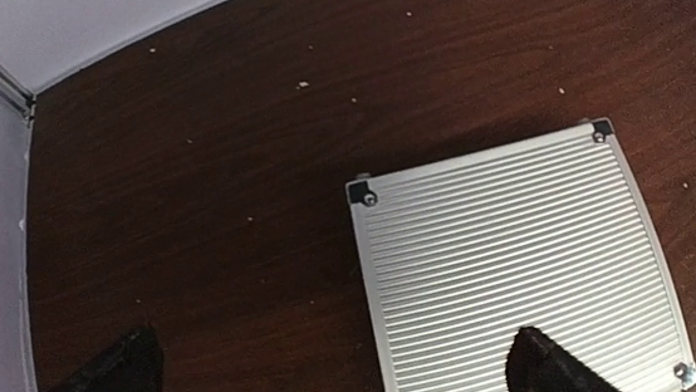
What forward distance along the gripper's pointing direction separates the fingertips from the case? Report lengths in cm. 12.3 cm
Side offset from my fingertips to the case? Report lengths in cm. 11.7 cm to the right
